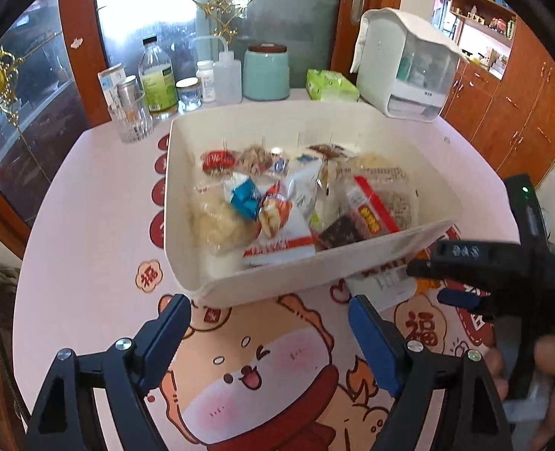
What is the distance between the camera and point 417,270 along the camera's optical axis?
0.189 meters

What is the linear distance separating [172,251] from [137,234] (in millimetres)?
136

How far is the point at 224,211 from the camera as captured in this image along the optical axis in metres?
0.251

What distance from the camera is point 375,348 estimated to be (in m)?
0.079

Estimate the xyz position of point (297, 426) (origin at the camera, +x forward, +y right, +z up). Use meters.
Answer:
(0.150, 0.021, -0.182)

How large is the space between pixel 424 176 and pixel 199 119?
0.316 meters

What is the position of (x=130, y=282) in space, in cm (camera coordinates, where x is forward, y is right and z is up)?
(22.0, -16.8, -6.4)

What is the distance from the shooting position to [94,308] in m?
0.194

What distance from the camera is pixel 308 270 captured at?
17.7 cm

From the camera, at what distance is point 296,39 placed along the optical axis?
46.9 cm

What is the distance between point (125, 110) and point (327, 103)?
14.83 inches

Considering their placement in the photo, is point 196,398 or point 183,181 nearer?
point 196,398

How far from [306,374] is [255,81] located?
1.754ft

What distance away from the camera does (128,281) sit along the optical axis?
220mm

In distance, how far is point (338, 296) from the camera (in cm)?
23.1

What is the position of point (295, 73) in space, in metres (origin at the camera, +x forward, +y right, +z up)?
(0.557, 0.057, 0.433)

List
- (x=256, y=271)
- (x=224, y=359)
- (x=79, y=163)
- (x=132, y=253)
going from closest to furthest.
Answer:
(x=256, y=271)
(x=224, y=359)
(x=132, y=253)
(x=79, y=163)

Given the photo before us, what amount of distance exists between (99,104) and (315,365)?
68.8cm

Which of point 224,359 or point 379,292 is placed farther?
point 379,292

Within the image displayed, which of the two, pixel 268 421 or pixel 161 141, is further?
pixel 161 141

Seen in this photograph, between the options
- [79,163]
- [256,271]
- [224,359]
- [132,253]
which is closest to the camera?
[256,271]

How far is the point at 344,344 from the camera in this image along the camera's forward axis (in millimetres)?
201

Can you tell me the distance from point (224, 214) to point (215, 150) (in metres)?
0.136
